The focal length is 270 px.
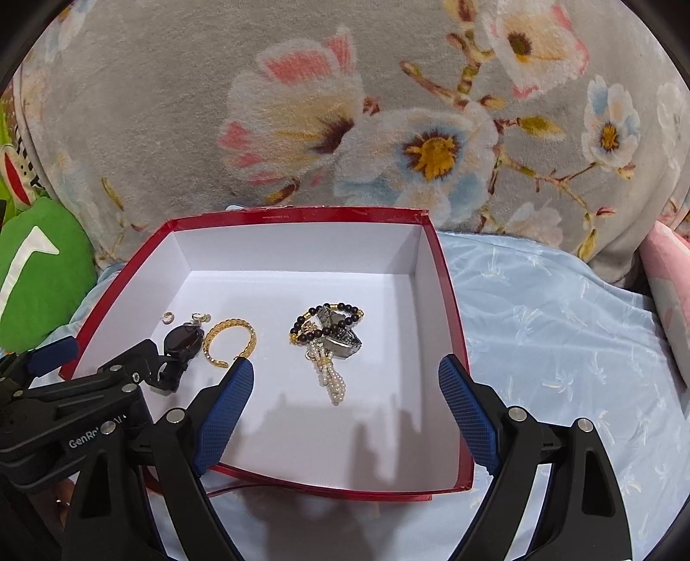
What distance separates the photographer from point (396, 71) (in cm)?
20.9

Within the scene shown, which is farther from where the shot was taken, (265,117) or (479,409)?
(265,117)

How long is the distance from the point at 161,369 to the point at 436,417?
9.65 inches

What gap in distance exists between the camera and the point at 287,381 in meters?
0.229

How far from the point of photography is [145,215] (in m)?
0.320

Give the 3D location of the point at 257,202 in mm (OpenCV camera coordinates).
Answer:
(-121, -119, 337)

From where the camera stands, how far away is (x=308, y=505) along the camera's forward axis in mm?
150

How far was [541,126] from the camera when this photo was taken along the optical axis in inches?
8.98

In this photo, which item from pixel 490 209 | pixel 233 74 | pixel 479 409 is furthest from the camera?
pixel 490 209

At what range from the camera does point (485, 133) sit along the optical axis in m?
0.253

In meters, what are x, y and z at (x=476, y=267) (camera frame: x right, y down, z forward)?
(0.164, -0.028, 0.309)

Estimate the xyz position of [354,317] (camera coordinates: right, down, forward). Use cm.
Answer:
(0.8, 2.7, 25.9)

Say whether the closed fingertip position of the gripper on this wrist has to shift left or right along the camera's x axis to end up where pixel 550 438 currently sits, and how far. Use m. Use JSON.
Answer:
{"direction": "right", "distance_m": 0.064}

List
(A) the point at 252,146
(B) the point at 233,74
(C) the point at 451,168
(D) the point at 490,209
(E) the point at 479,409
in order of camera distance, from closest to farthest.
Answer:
(E) the point at 479,409 → (B) the point at 233,74 → (A) the point at 252,146 → (C) the point at 451,168 → (D) the point at 490,209

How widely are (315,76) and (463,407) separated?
30.3 centimetres

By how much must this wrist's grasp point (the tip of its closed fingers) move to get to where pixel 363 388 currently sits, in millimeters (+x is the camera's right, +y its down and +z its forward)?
(14, 49, 94)

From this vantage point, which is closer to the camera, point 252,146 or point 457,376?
point 457,376

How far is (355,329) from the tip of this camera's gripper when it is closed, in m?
0.140

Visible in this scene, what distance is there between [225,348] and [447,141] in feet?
1.116

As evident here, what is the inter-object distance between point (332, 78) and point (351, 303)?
0.815ft

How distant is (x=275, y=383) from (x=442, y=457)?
0.155 m

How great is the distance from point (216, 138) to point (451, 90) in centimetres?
27.7

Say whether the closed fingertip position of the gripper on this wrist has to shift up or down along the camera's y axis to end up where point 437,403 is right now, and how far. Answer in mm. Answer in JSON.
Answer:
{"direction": "down", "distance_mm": 49}

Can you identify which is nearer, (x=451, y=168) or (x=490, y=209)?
(x=451, y=168)

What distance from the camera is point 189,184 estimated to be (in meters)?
0.306

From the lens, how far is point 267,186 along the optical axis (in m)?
0.318

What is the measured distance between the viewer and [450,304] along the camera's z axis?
0.175m
